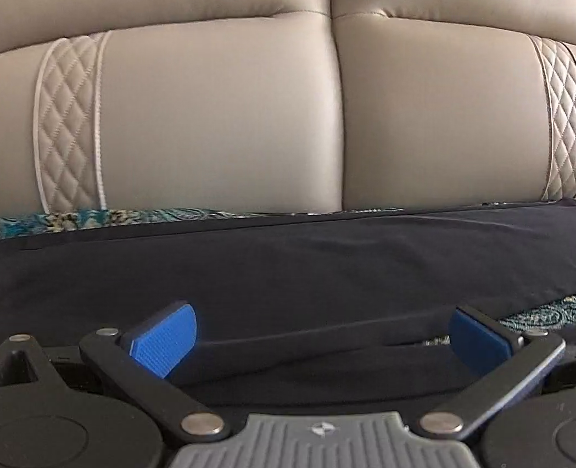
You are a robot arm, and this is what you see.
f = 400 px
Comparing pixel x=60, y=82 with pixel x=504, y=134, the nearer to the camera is pixel x=60, y=82.
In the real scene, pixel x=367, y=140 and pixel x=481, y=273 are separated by 240 mm, point to point.
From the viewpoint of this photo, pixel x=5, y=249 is 338 mm away.
